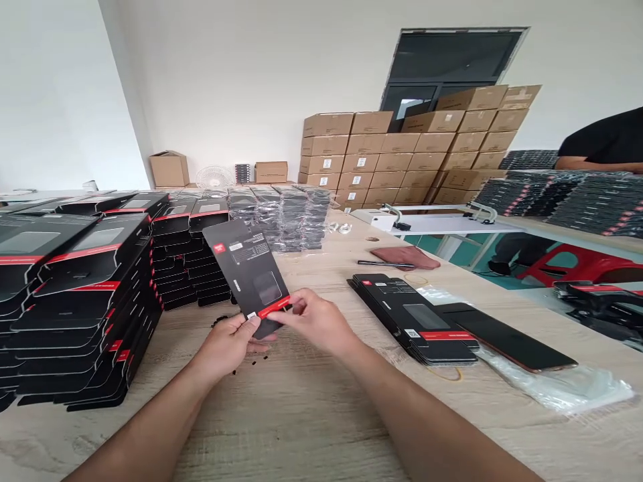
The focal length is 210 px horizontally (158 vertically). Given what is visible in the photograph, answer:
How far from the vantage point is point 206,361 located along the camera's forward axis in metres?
0.244

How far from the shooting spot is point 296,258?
72.0 cm

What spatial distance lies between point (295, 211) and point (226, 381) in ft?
1.810

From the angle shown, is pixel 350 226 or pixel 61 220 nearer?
pixel 61 220

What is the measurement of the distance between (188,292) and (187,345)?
0.138 m

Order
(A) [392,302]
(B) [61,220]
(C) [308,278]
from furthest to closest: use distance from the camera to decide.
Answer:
(C) [308,278] → (A) [392,302] → (B) [61,220]

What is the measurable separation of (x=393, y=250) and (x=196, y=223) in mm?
666

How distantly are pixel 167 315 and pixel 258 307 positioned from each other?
232 mm

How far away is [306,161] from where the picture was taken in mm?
2301

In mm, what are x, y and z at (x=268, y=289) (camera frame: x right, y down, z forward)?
(-86, 109, 361)

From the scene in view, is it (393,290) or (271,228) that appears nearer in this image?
(393,290)

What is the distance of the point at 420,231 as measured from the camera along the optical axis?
4.262 ft

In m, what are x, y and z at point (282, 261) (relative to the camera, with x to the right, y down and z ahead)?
(-0.124, 0.087, 0.701)

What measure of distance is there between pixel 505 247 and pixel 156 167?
3354 mm

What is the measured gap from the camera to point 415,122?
103.00 inches

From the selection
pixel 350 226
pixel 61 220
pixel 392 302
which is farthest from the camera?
pixel 350 226

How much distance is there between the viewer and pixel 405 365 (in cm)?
42.2

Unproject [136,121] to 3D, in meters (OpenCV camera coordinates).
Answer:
(-1.563, -1.431, 1.433)

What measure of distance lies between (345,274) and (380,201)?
2.418 metres

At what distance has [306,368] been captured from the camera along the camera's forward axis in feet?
1.193

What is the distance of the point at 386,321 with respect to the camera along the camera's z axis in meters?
0.498

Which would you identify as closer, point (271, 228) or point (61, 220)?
point (61, 220)

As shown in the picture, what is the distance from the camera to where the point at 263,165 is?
2302 millimetres
